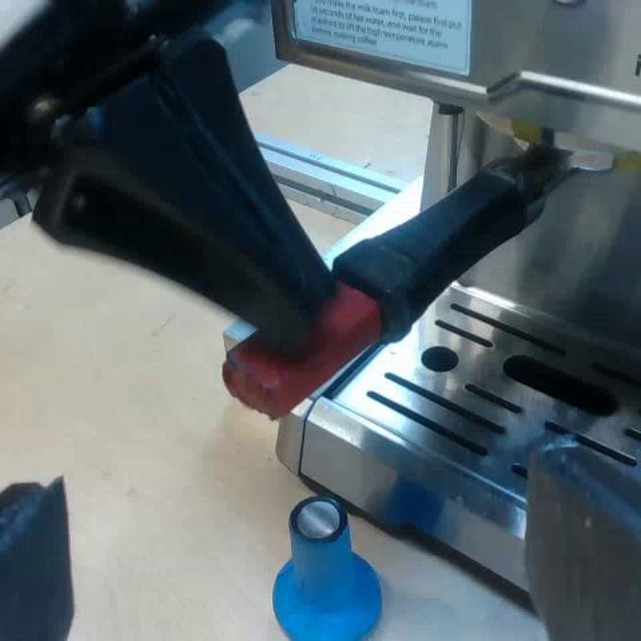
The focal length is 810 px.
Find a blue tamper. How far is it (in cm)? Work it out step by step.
Pixel: (323, 574)
Edges: (281, 568), (373, 568)
Size in pixels = 373 - 281 = 92 px
Physical size ≈ 4.3 cm
Depth = focal length × physical size / size in pixels = 810 × 4.3 / 92 = 37.9 cm
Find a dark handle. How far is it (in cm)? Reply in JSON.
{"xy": [442, 239], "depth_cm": 25.7}
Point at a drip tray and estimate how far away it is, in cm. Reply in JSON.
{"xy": [508, 399], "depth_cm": 39.4}
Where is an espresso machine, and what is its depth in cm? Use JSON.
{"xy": [602, 214], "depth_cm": 37.8}
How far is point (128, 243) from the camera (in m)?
0.232
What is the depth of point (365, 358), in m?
0.428
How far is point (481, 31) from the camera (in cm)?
24.4
